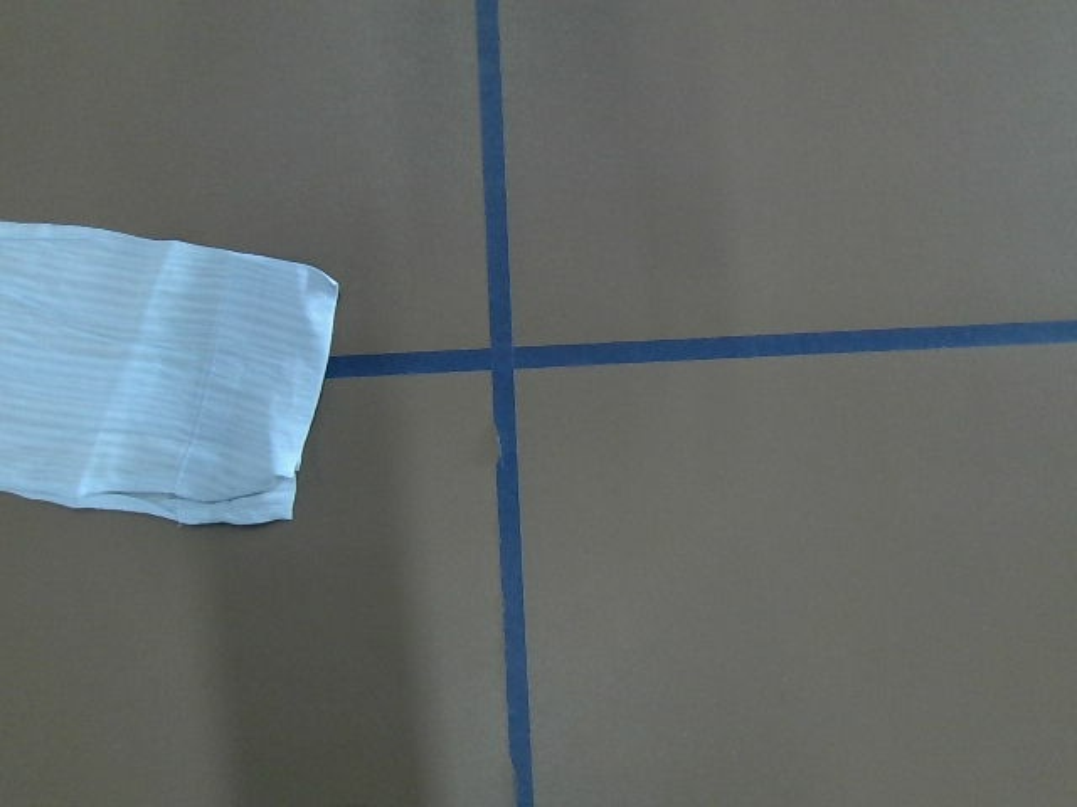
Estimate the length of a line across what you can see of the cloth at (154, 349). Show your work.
Physical size ≈ 12.0 cm
Edges: (131, 510), (171, 241)
Size in pixels = √((171 − 131)² + (510 − 241)²) = 272 px
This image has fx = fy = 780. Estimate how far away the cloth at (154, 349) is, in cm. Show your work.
Depth = focal length × physical size / size in pixels = 780 × 12.0 / 272 = 34.4 cm
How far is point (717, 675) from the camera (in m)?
0.352
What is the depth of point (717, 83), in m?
0.354
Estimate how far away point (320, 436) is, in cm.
34.7
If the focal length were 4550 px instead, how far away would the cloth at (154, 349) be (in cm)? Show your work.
Depth = focal length × physical size / size in pixels = 4550 × 12.0 / 272 = 200.7 cm
